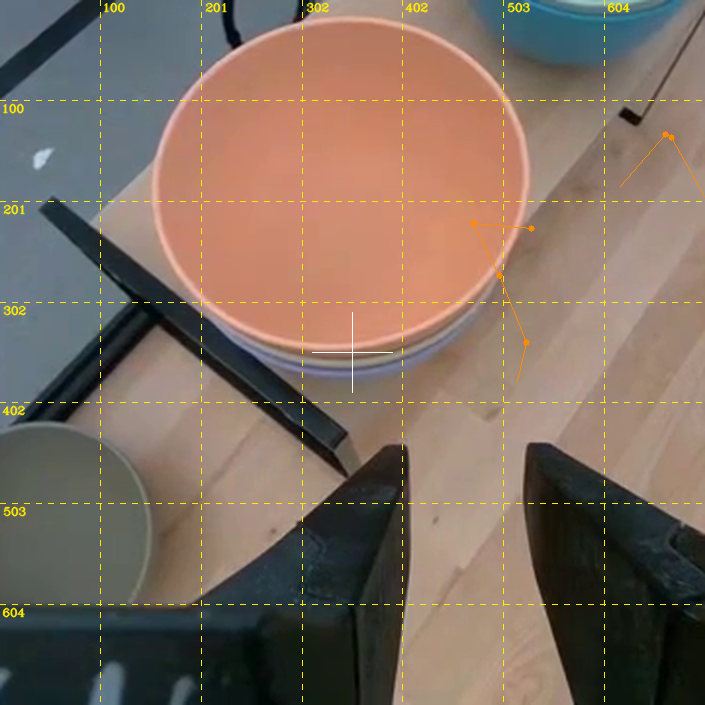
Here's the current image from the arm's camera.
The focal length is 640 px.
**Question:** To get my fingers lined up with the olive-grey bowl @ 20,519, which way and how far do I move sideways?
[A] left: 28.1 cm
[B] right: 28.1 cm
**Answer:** [A] left: 28.1 cm

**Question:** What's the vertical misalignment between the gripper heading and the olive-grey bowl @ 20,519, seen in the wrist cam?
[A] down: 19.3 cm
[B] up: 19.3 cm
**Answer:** [A] down: 19.3 cm

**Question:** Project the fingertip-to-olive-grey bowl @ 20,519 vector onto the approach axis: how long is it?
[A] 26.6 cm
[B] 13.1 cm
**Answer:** [A] 26.6 cm

